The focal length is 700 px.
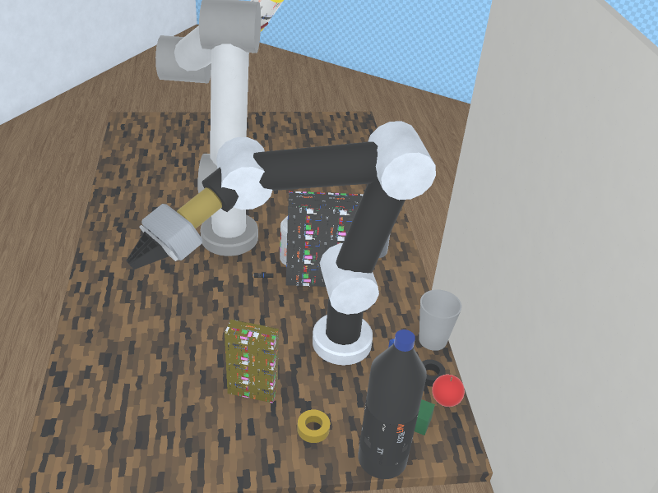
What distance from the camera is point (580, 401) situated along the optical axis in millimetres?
1589

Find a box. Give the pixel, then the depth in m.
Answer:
(315, 232), 1.482 m

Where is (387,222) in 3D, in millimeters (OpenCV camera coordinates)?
(102, -42, 1220)

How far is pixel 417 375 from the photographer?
42.14 inches

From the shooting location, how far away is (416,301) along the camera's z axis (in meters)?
1.562

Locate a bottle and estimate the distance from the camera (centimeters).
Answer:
(391,407), 108.9 centimeters

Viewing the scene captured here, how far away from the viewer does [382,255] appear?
167.1cm

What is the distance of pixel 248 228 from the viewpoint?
5.496 feet

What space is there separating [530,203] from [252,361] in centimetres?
93.2

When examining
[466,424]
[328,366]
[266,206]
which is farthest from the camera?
[266,206]

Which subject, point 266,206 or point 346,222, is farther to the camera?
point 266,206

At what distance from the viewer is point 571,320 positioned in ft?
5.320

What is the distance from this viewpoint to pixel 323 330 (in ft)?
4.689

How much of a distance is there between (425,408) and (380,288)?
372mm

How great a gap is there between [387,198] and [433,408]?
1.318 feet

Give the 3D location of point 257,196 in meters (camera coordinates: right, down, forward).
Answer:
(-0.130, -0.090, 1.262)

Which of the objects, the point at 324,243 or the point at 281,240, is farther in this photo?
the point at 281,240

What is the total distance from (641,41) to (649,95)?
109mm

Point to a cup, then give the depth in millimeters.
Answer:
(437, 326), 1395 millimeters

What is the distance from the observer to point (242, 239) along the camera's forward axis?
1640 millimetres
